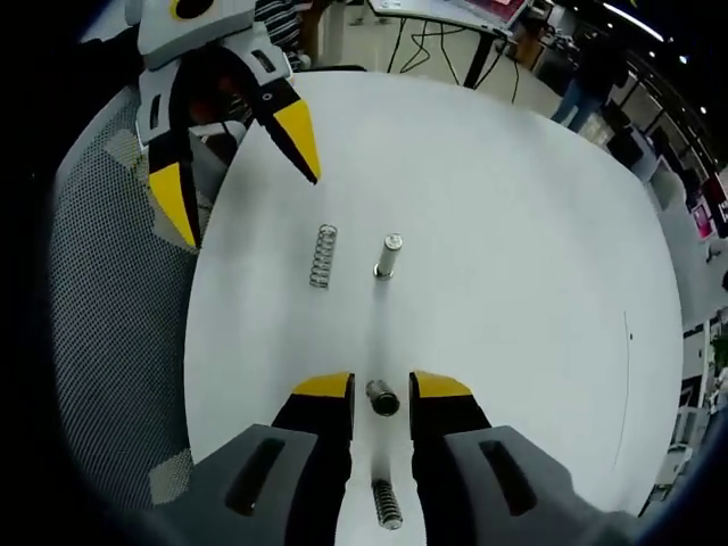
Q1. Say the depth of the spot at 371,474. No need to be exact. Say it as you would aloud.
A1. One hundred forty-three millimetres

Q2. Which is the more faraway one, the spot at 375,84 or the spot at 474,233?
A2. The spot at 375,84

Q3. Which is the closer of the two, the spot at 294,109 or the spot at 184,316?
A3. The spot at 294,109

